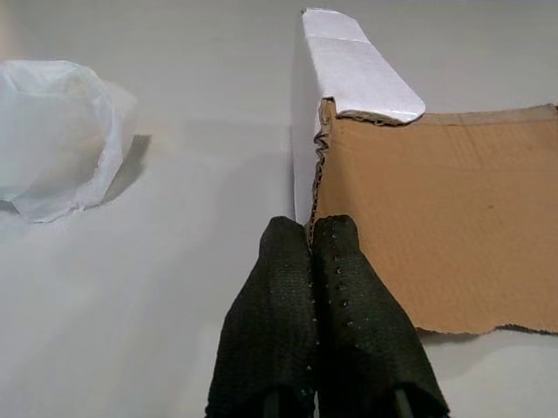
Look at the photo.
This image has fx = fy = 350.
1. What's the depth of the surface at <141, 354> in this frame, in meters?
approximately 0.126 m
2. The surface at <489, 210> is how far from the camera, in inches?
approximately 7.4 in
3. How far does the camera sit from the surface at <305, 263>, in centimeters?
approximately 7.1 cm
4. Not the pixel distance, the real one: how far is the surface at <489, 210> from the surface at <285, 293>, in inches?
approximately 6.6 in
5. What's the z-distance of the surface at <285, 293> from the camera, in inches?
approximately 2.5 in
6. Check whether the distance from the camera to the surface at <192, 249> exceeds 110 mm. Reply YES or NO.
YES
